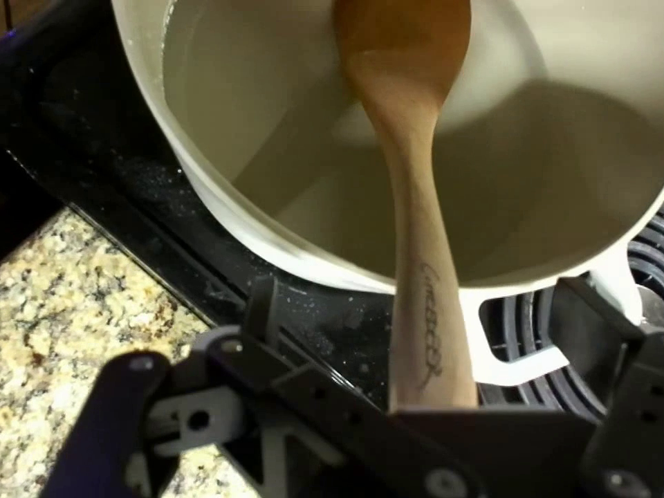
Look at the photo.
(1) Please tell me whether the stick at (420, 228) or the point at (56, 280) is farther from the camera.
Solution: the point at (56, 280)
(2) Please tell me whether the point at (404, 25) or the point at (376, 462) is farther from the camera.
Solution: the point at (404, 25)
(3) Is the point at (188, 338) at less than 20 cm from the camera?
Solution: no
(4) Where along the depth axis is the point at (384, 357), counting from the camera?
Solution: ~28.8 cm
(5) Distance between the point at (188, 338) and the stick at (420, 228) please
Solution: ~19.6 cm
(6) What is the depth value of the point at (48, 286)?
Solution: ~29.8 cm
(7) Estimate the camera's range to the point at (120, 81).
Solution: ~28.0 cm
